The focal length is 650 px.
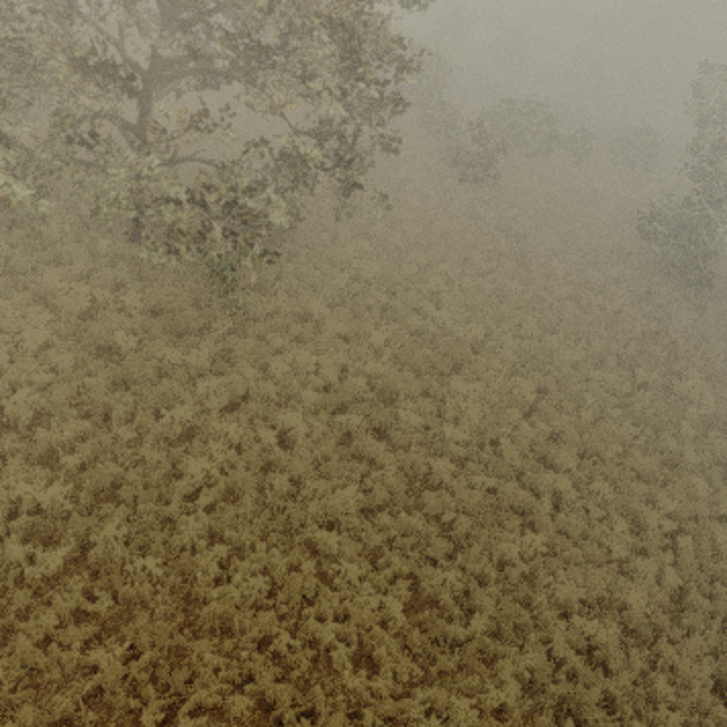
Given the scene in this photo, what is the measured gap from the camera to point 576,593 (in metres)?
13.7

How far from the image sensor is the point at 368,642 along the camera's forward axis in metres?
11.6

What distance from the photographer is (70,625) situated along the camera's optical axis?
10.3 metres

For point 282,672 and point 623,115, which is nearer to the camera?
point 282,672

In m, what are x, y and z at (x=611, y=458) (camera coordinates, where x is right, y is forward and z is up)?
(6.49, 16.83, -2.37)

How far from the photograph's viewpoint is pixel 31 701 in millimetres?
9313

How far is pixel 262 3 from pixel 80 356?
26.7 feet

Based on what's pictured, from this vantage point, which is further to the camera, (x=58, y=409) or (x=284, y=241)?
(x=284, y=241)

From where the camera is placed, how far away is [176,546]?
474 inches

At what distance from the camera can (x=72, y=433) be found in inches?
503

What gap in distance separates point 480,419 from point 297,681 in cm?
759

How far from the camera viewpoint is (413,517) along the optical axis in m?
13.7

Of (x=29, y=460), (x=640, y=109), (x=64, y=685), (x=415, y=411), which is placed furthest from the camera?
(x=640, y=109)

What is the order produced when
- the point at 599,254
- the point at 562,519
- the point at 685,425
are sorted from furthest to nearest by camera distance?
the point at 599,254, the point at 685,425, the point at 562,519

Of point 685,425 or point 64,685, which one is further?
point 685,425

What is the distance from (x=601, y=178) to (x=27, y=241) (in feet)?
97.1

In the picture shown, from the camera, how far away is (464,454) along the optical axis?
1581 cm

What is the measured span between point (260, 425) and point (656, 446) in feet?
34.9

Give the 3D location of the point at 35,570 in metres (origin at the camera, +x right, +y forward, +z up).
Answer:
(-4.89, 11.02, -3.02)

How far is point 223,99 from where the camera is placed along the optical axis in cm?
2745

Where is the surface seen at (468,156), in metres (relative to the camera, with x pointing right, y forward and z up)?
(4.79, 28.07, 9.41)

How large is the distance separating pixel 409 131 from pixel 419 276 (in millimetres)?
13733

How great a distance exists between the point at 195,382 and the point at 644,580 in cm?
1058
